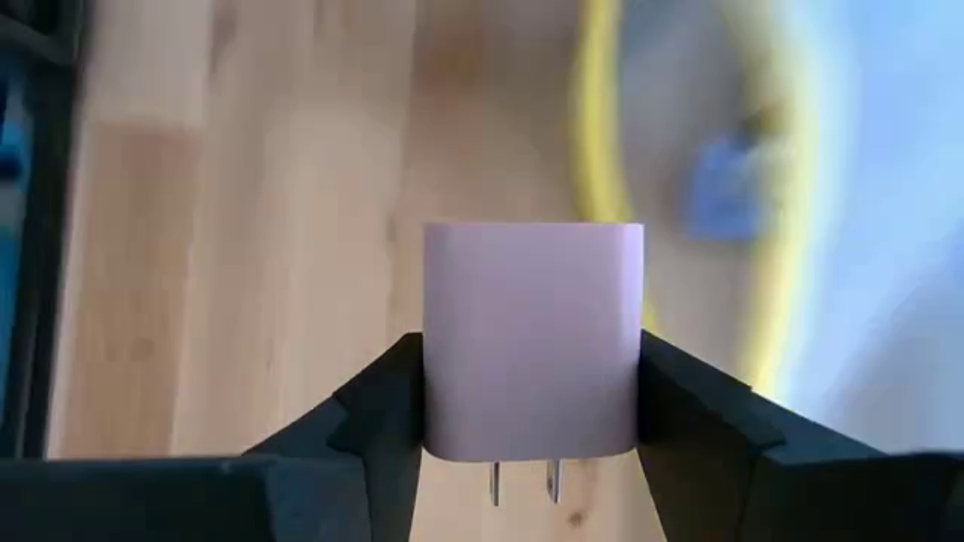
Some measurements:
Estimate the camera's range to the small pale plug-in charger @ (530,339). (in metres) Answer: Depth: 0.080 metres.
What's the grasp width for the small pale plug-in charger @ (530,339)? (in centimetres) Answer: Around 3.7 centimetres across.
